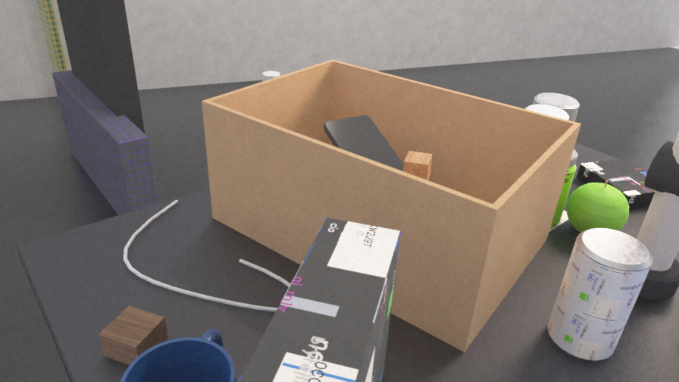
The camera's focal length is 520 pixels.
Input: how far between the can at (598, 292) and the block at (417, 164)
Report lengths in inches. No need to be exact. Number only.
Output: 9
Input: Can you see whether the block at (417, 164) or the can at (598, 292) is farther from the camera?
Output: block
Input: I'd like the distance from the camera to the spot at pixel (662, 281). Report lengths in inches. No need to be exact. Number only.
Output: 23
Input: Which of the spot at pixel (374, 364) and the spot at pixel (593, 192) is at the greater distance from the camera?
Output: spot at pixel (593, 192)
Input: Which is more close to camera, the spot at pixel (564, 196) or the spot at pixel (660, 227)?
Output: spot at pixel (660, 227)
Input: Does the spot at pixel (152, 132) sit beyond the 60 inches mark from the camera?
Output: Yes.
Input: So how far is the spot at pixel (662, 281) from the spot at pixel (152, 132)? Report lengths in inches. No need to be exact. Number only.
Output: 89
